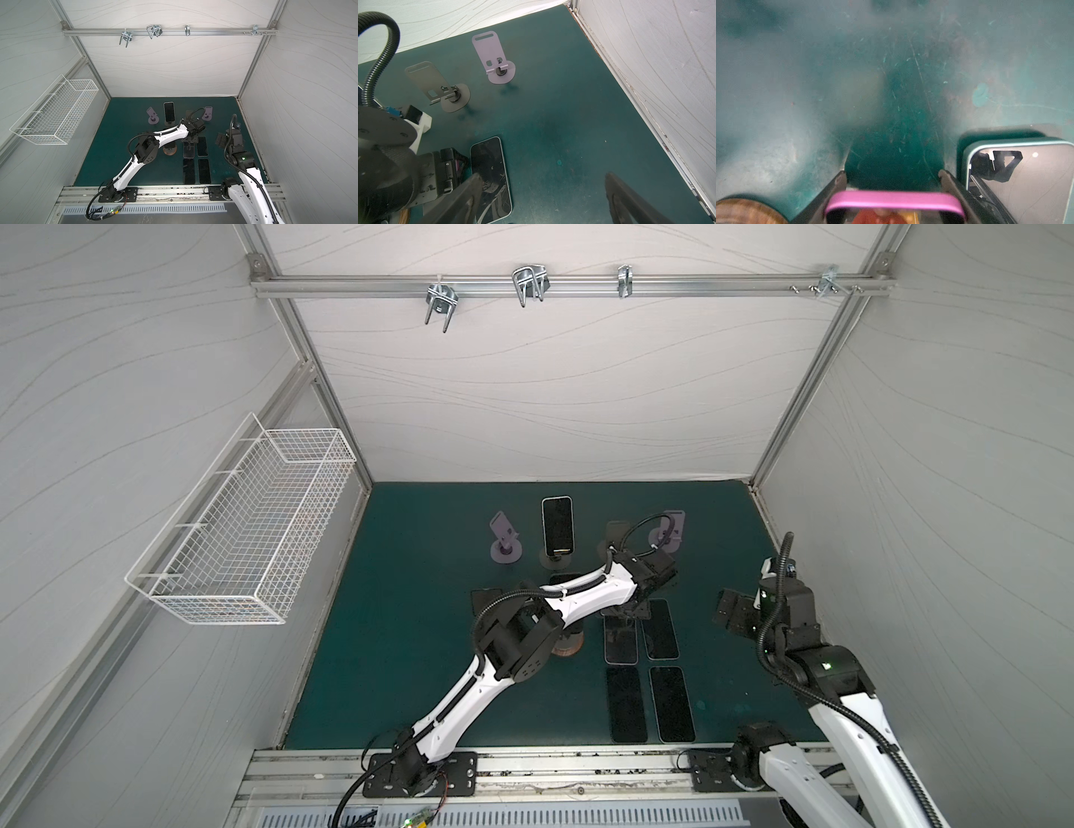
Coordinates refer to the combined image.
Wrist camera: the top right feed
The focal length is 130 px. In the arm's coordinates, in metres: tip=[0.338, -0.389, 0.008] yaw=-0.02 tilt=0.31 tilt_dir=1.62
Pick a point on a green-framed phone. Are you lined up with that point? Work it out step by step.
Green-framed phone: pixel (1026, 184)
Where the gripper would land: (892, 177)
Error right in the picture ≈ 0.099 m
Error up in the picture ≈ -0.002 m
Picture right, in the arm's axes = (cos(yaw), sin(yaw)) = (cos(-0.02), sin(-0.02)) = (1.000, -0.020)
Picture up, in the arm's axes = (-sin(yaw), cos(yaw)) = (0.020, 1.000)
Move = error right × picture right + error up × picture up = 0.099 × (1.000, -0.020) + (-0.002) × (0.020, 1.000) = (0.099, -0.004) m
New position = tip + move = (0.338, -0.389) + (0.099, -0.004) = (0.437, -0.393) m
Distance to move = √(0.099² + (-0.004)²) = 0.099 m
Lined up (within 0.02 m)? 0.099 ≥ 0.02, so no
